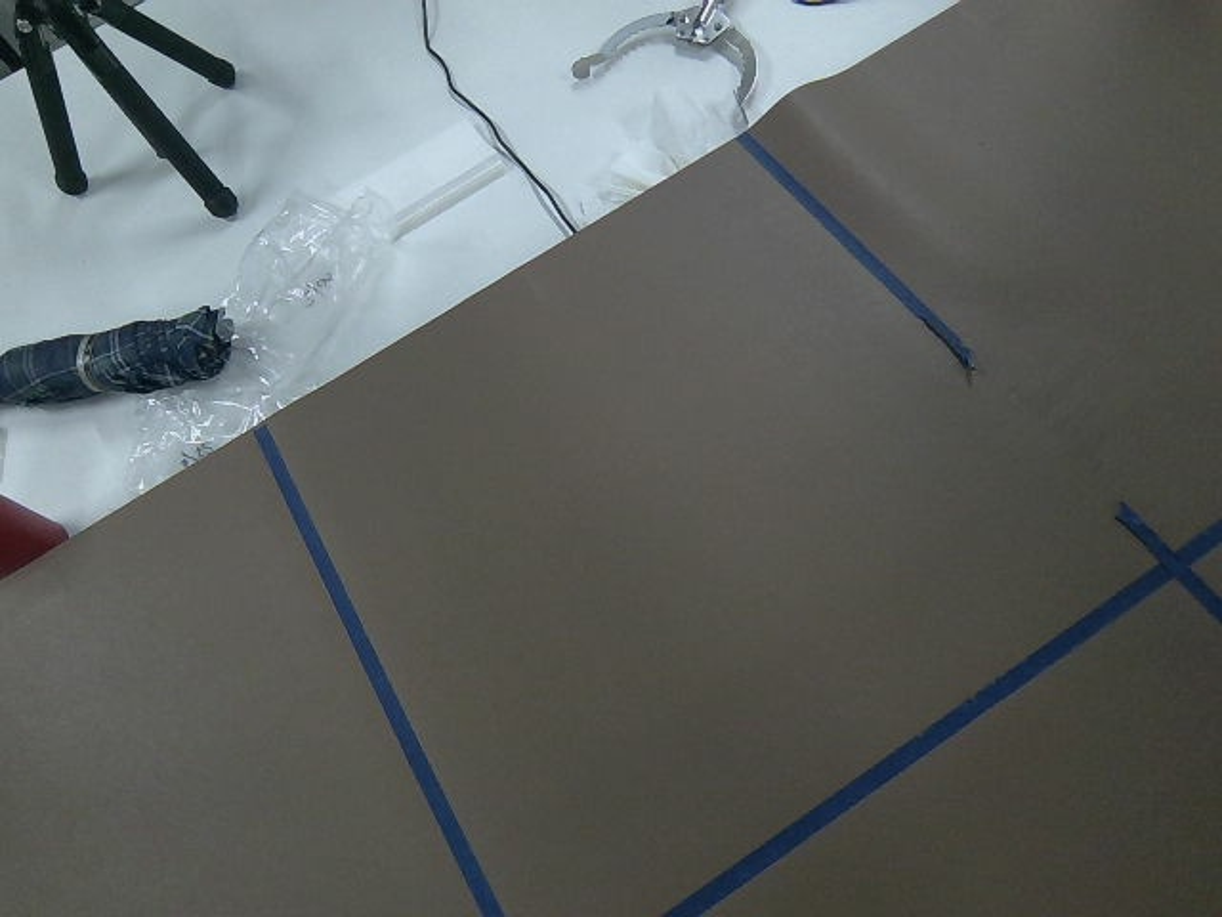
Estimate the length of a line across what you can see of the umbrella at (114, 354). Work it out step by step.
Actual size: about 5.0 cm
Opposite edges: (109, 331), (122, 391)
Size in the image = sqrt((122 - 109)^2 + (391 - 331)^2) = 61 px
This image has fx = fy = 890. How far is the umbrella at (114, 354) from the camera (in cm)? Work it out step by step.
Depth = focal length * actual size / size in the image = 890 * 5.0 / 61 = 73.0 cm
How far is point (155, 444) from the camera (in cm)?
72.9
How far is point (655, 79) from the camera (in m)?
0.834
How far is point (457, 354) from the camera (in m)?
0.609
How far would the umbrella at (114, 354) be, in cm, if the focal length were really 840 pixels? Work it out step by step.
Depth = focal length * actual size / size in the image = 840 * 5.0 / 61 = 68.9 cm
